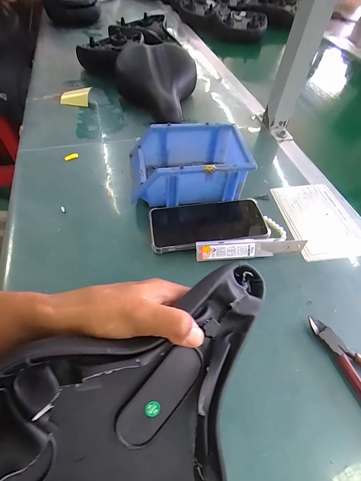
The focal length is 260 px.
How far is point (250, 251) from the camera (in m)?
0.354
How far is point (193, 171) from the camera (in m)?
0.383
